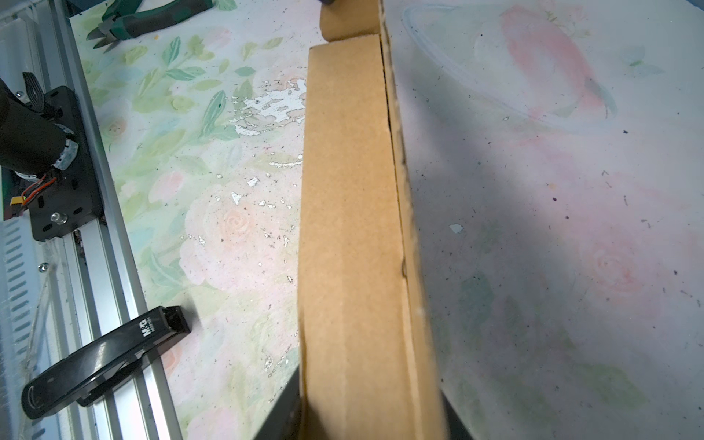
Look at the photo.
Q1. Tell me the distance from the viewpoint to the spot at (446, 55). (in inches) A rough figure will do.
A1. 12 inches or so.

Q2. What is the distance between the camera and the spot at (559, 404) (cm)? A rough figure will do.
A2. About 20 centimetres.

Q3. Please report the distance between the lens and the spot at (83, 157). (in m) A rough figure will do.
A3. Depth: 0.29 metres.

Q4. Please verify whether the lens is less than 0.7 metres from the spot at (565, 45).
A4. yes

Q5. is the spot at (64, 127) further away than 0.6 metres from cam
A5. no

